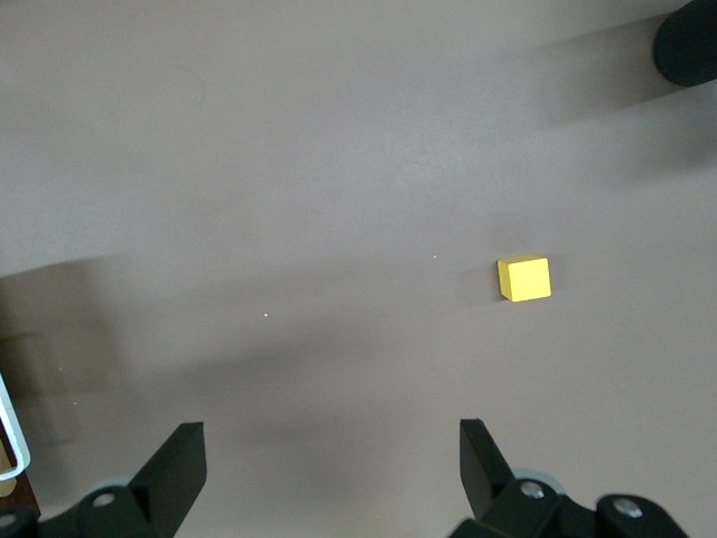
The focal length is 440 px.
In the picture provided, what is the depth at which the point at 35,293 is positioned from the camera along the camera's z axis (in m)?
0.60

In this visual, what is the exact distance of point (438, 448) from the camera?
630 mm

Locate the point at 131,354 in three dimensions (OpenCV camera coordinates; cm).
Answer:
(-32.9, 12.0, 61.7)

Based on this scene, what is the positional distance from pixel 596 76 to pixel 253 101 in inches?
17.50

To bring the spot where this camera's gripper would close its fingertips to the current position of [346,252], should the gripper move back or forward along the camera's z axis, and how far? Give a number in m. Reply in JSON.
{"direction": "forward", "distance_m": 0.428}

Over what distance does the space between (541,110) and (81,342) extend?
0.71m

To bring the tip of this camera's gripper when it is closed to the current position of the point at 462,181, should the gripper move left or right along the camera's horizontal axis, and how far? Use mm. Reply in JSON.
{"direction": "right", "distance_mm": 145}

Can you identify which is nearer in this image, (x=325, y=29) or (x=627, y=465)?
(x=325, y=29)

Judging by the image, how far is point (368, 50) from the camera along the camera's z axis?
553mm

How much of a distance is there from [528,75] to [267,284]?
0.44 m

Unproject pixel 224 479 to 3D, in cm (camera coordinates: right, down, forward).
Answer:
(-20.4, 31.1, 64.3)

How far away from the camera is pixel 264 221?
1.925 ft

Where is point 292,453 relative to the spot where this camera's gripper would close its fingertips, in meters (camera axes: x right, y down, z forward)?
(-0.089, 0.209, 0.471)

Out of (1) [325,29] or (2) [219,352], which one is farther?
(2) [219,352]

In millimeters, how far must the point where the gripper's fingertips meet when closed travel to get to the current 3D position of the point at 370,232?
438

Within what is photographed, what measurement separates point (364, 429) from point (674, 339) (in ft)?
1.49

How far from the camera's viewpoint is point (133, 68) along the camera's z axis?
1.835ft

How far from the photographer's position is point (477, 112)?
56.2 centimetres

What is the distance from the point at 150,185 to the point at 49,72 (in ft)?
0.62

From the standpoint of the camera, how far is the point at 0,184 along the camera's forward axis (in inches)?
22.96

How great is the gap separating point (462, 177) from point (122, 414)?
590 mm

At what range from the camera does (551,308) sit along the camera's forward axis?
0.60 metres

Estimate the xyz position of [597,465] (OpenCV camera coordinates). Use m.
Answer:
(0.347, 0.286, 0.630)

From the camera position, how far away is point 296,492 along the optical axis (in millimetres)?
644

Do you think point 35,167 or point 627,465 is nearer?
point 35,167
